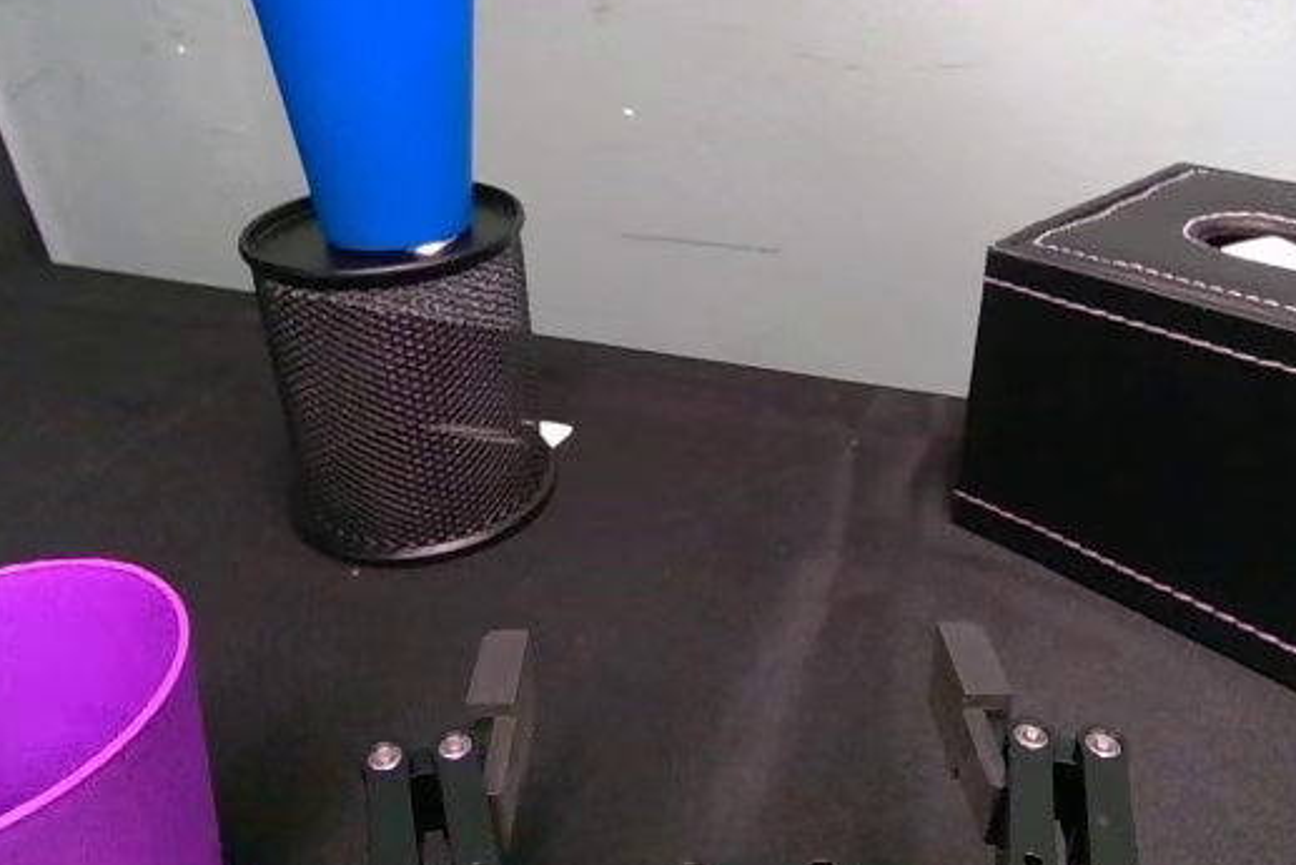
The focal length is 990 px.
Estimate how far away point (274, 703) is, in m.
0.256
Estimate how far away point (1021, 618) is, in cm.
27.8
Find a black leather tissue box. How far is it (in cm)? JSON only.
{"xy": [1229, 414], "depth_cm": 23.9}
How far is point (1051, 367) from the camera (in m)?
0.273
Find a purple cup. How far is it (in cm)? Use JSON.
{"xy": [11, 740], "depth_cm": 18.1}
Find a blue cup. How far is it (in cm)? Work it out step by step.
Pixel: (379, 89)
Edges: (282, 95), (475, 95)
Size in the image = 475 - 282 = 193 px
Actual size: about 5.2 cm
Depth = focal length * actual size / size in the image = 990 * 5.2 / 193 = 26.7 cm
